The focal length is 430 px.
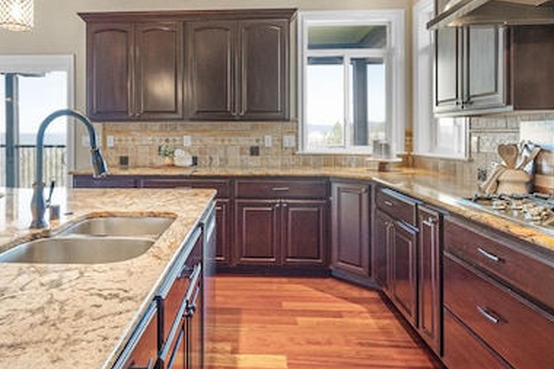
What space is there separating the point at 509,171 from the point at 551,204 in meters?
0.59

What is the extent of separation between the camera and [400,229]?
2757 millimetres

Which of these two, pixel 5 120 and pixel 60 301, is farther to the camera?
pixel 5 120

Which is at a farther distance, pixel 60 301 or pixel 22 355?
pixel 60 301

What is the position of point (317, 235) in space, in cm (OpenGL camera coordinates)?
(31, -41, -368)

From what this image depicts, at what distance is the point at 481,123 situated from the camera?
10.0 feet

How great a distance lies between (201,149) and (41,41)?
1.99 meters

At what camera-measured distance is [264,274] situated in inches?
148

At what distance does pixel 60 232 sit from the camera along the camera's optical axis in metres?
1.42

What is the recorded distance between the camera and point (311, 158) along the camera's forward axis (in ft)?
14.0

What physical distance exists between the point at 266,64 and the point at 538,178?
224 centimetres

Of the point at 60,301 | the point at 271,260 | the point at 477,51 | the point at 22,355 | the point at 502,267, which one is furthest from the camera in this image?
the point at 271,260

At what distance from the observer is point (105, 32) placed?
146 inches

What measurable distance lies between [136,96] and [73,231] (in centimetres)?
250

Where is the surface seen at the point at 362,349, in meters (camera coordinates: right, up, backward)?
(0.46, -0.91, -2.56)

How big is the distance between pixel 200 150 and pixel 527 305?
3.15 m

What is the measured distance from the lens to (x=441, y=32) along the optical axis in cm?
288

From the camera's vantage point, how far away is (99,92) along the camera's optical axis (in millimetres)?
3758

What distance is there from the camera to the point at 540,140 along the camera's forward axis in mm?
2428

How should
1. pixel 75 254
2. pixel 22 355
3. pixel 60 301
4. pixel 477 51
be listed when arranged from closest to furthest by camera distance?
pixel 22 355 → pixel 60 301 → pixel 75 254 → pixel 477 51

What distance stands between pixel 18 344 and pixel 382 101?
159 inches

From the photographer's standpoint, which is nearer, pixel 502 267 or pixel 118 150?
pixel 502 267

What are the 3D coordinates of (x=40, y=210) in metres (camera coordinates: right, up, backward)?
(-0.83, -0.09, -1.43)
